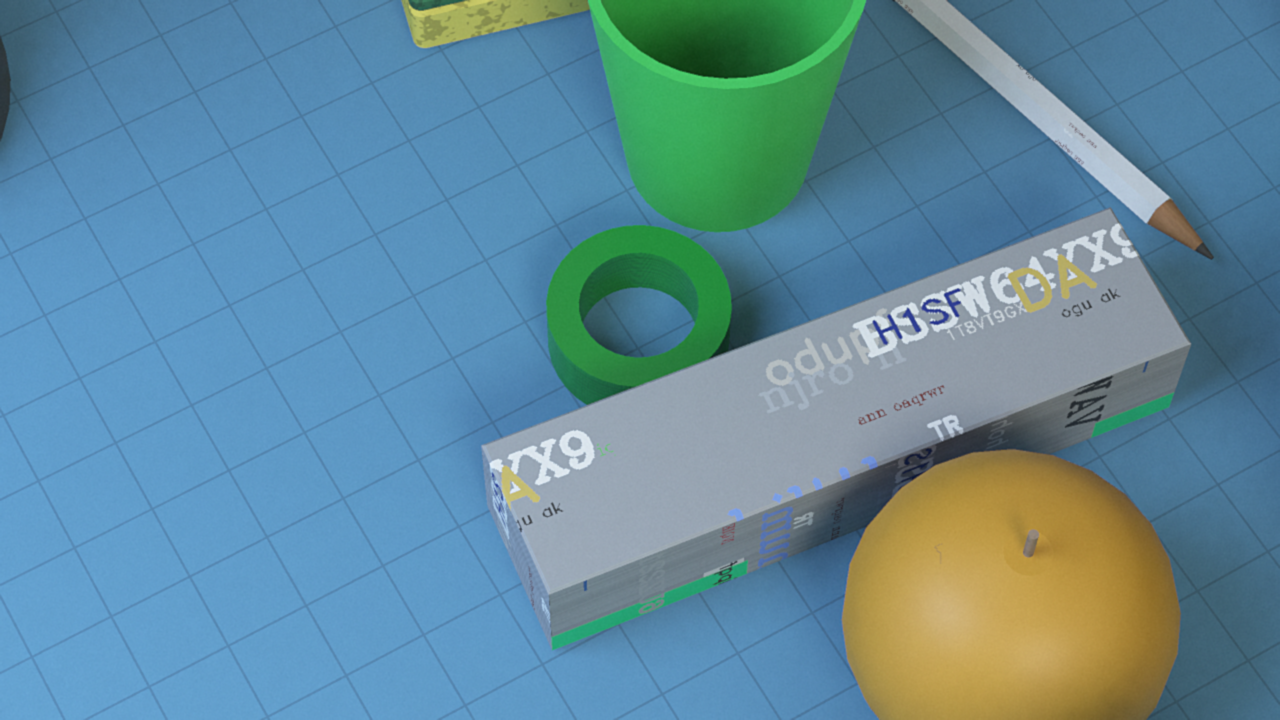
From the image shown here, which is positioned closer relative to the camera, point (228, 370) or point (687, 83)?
point (687, 83)

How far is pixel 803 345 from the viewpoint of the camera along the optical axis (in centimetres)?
75.7

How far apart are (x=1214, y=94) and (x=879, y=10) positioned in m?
0.099

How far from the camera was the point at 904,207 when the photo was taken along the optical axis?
2.692ft

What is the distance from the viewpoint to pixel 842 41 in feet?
2.428

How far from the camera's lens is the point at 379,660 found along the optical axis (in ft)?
2.480

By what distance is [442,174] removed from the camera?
825 mm

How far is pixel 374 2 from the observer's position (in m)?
0.853

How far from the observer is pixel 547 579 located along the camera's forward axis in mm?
726

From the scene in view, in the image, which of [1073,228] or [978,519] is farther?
[1073,228]

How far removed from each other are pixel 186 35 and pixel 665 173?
0.155 meters

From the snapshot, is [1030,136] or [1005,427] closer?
[1005,427]

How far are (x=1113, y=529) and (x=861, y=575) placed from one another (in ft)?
0.200

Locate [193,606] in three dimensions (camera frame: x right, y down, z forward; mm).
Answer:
(-116, 64, 763)

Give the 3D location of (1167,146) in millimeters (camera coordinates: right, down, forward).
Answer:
(149, -60, 830)

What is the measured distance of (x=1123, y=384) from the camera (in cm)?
76.3

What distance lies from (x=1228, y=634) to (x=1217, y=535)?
0.028 m
